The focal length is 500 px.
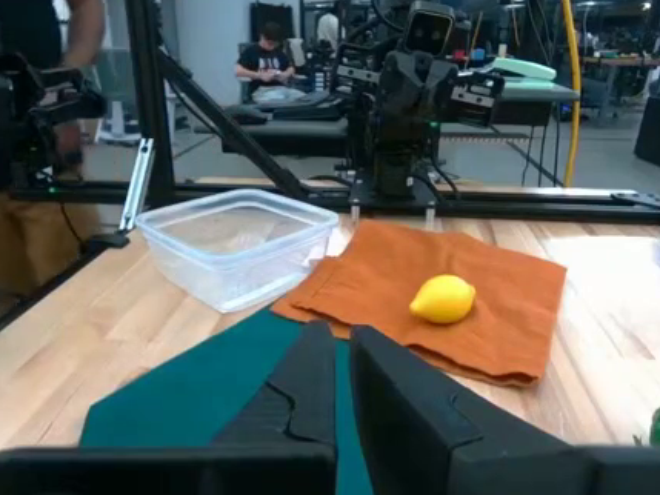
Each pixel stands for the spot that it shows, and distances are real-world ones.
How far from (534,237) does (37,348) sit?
59.4 cm

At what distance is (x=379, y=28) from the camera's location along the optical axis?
2.055ft

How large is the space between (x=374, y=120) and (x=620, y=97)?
5.055 m

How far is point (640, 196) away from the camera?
781mm

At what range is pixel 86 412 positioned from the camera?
0.337 metres

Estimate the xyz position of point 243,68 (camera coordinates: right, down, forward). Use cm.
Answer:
(-75.5, -155.0, 430.9)

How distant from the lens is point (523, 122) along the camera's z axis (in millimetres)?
1015

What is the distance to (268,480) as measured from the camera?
0.115 feet

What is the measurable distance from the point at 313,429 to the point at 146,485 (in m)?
0.030

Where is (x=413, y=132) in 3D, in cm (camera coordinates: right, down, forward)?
(11.3, -15.8, 71.2)

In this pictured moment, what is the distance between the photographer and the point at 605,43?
14.838 ft

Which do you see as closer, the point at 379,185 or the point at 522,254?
the point at 522,254

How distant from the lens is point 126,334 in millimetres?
434

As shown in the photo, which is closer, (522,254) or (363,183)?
(522,254)

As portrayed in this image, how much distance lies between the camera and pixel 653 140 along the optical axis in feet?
13.878

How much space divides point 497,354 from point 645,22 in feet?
16.684

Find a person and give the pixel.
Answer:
(25, 22)

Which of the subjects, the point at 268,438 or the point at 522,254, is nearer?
the point at 268,438
